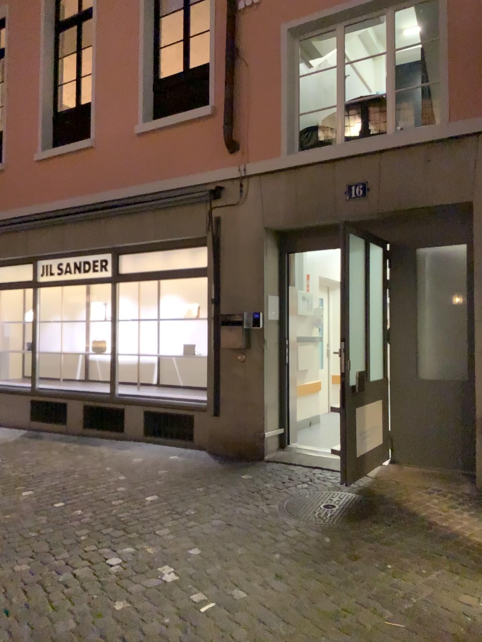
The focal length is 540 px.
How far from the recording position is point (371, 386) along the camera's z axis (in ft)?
15.0

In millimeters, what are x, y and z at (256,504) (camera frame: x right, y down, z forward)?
(123, 1450, 4086)

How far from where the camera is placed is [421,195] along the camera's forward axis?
15.4 ft

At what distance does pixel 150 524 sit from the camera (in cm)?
371

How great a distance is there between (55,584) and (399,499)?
8.43 feet

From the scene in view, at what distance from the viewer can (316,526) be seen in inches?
142

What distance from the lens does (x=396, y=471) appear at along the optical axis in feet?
16.2

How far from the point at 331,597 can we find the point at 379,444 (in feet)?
7.56

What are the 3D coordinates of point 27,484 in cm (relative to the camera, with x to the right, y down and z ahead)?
(-187, 150, 471)

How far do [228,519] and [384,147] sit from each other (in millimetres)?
3478

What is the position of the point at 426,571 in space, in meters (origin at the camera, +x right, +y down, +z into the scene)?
(1.02, 1.41, 2.93)

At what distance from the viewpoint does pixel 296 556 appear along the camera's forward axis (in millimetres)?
3162

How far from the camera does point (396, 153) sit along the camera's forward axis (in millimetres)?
4871

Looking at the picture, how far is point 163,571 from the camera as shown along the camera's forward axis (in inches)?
118

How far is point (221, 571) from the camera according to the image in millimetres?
2996
